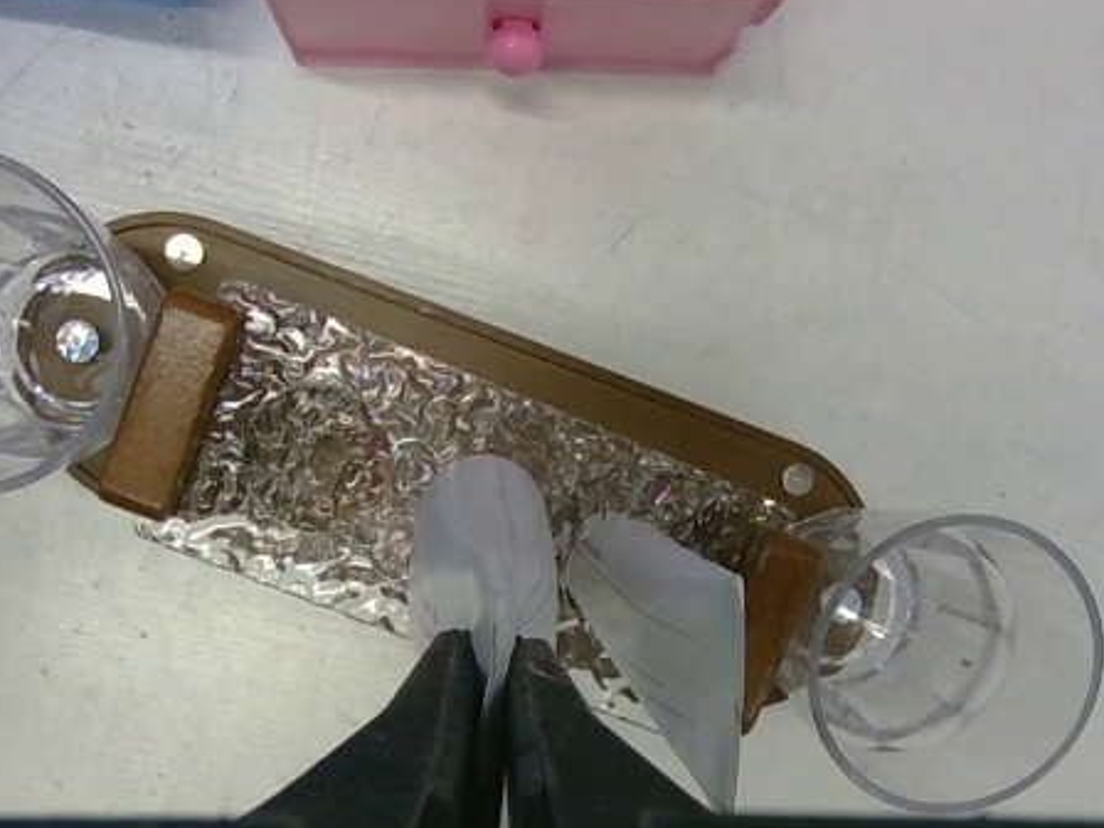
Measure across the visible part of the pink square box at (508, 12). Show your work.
True size ≈ 14.7 cm
Edges: (274, 12), (770, 12)
Size in the image = 770 - 274 = 496 px
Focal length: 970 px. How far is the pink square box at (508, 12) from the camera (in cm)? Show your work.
Distance = focal length · true size / size in the image = 970 · 14.7 / 496 = 28.7 cm
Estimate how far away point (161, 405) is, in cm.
24.7
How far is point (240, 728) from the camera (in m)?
0.368
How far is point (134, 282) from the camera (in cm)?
24.7
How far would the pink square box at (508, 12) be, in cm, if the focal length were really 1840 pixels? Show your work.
Distance = focal length · true size / size in the image = 1840 · 14.7 / 496 = 54.5 cm
